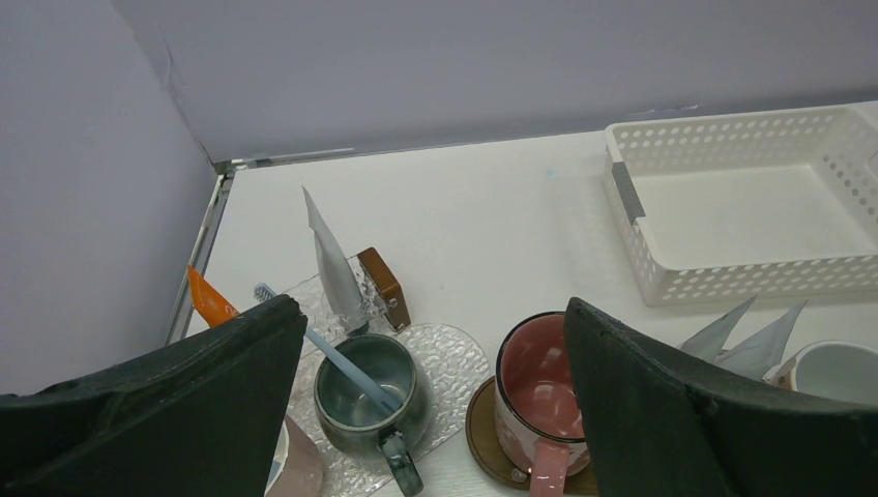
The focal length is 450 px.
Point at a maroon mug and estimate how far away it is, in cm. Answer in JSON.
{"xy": [534, 354], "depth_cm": 33.2}
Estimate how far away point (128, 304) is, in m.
0.48
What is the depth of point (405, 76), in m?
0.59
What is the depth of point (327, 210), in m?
0.59
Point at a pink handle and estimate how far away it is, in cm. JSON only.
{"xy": [553, 455], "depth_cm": 26.1}
